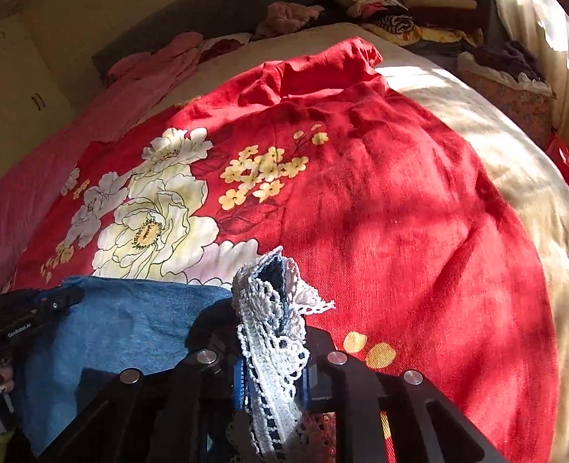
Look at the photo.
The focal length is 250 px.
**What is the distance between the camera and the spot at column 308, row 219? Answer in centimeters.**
about 17.2 centimeters

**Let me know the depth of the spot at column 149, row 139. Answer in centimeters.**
about 38.4 centimeters

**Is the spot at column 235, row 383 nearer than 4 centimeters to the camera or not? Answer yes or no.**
no

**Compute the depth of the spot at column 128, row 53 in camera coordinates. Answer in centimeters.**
about 138.2 centimeters

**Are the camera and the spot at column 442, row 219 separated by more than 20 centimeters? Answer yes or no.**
no

